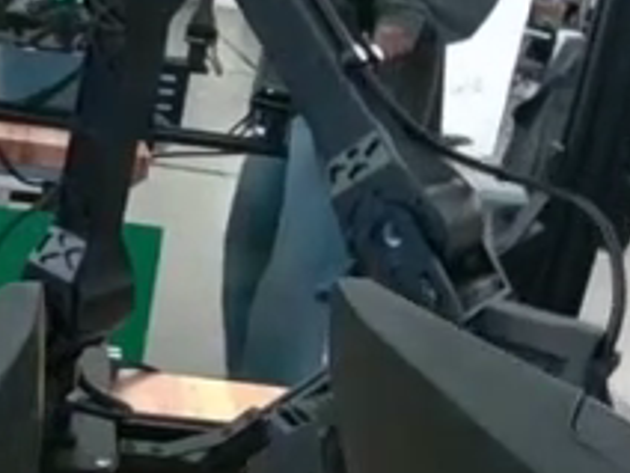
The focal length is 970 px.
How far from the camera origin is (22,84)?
1.826 metres

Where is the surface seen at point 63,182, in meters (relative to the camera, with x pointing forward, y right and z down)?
(0.665, -0.177, -0.037)

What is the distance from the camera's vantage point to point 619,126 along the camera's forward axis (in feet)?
2.362

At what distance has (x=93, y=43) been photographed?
628 mm

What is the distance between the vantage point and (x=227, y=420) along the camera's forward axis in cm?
82.0

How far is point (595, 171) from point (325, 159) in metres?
0.248

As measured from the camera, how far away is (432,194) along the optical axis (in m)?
0.538

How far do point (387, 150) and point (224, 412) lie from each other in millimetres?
374

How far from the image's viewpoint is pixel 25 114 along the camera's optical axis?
179.9 cm

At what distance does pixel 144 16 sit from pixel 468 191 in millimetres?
232

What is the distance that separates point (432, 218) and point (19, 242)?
1.190 m

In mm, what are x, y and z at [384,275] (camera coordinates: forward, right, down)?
(541, 35, 20)

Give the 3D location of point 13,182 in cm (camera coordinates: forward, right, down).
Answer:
(175.6, -56.8, -9.9)

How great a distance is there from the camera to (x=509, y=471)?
2.90 inches

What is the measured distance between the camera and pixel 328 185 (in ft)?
1.832

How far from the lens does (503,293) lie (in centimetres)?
56.1
